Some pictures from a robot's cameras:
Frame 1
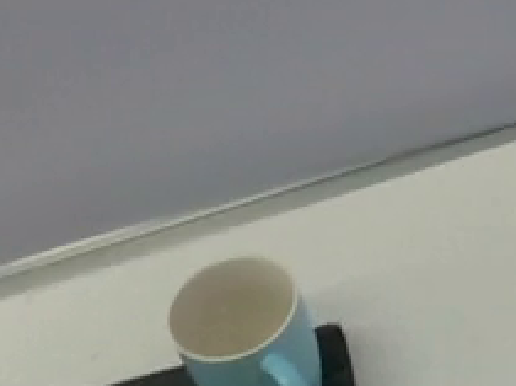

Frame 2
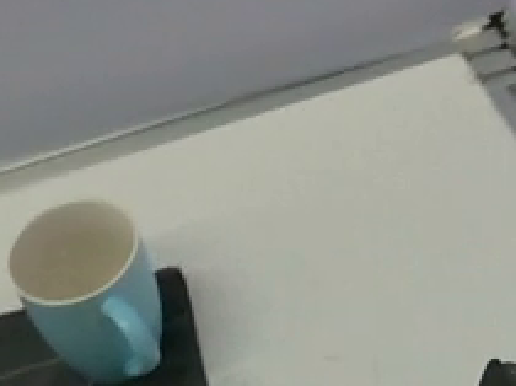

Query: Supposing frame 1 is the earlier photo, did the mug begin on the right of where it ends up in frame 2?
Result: Yes
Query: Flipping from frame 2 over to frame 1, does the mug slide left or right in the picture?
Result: Right
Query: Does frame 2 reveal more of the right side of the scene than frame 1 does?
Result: Yes
